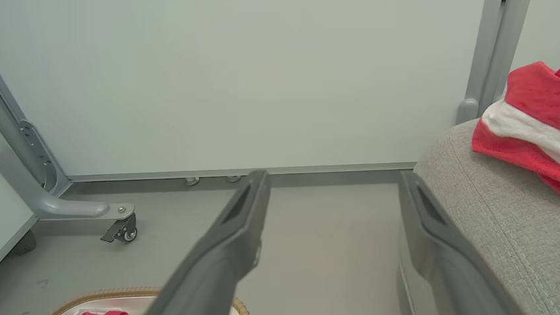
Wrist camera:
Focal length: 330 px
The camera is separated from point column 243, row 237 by 0.086 metres.
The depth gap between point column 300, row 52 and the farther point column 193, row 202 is 0.228 metres.
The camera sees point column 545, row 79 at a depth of 0.233 metres.
